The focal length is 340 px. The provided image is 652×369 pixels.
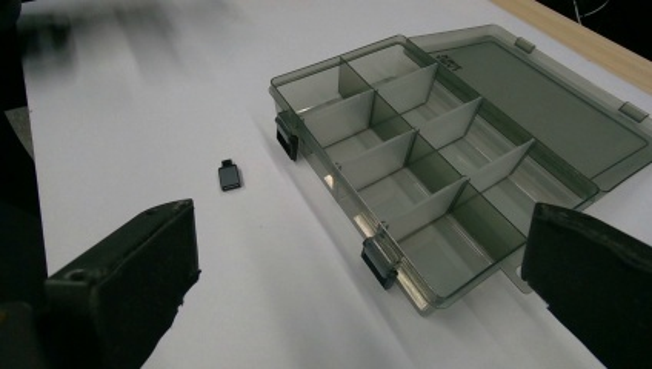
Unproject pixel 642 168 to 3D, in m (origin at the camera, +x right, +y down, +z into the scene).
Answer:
(0.239, -0.012, 0.251)

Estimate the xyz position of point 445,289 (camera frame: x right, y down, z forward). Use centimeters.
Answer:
(7.3, 6.5, 20.5)

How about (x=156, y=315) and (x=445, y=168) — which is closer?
(x=156, y=315)

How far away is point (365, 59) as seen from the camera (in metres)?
0.287

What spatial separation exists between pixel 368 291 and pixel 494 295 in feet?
0.254

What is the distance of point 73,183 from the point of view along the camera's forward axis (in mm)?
254

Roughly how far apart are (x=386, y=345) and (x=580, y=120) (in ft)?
0.833

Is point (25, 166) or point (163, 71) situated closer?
point (163, 71)

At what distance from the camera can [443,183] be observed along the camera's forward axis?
0.739 ft

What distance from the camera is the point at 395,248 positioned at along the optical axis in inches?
7.00

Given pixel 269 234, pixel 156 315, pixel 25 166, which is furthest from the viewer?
pixel 25 166

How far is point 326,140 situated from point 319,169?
0.097 ft

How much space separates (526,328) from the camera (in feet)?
0.635

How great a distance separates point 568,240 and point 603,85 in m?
0.344

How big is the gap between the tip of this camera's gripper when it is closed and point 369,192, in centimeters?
13.5

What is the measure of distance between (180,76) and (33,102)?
0.437ft

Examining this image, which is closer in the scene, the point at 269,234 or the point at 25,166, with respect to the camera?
the point at 269,234

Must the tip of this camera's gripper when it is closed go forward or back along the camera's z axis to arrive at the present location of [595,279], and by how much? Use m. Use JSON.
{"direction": "back", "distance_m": 0.045}

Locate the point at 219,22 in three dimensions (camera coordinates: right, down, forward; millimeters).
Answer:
(-123, -187, 383)

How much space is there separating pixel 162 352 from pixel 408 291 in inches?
5.61

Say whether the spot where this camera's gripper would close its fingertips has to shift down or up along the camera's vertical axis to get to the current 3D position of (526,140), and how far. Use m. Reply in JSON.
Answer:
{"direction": "up", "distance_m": 0.037}

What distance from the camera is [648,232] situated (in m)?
0.230

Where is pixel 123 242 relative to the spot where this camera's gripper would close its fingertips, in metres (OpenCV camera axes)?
(-0.049, 0.005, -0.047)

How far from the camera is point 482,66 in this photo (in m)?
0.326

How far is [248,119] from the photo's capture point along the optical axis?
0.958 feet

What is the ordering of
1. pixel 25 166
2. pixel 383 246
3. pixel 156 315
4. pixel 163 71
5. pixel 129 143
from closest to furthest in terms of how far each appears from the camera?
pixel 156 315 → pixel 383 246 → pixel 129 143 → pixel 163 71 → pixel 25 166

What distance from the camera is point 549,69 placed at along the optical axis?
32.5 cm
